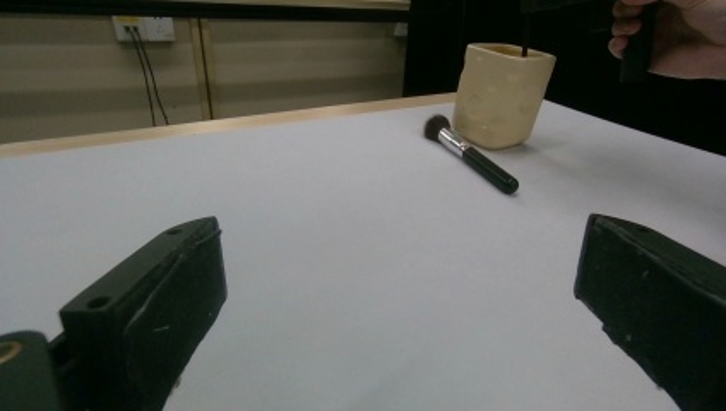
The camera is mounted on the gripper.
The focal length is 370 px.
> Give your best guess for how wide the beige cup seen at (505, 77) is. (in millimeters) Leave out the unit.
94
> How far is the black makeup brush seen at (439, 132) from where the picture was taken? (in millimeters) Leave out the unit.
453
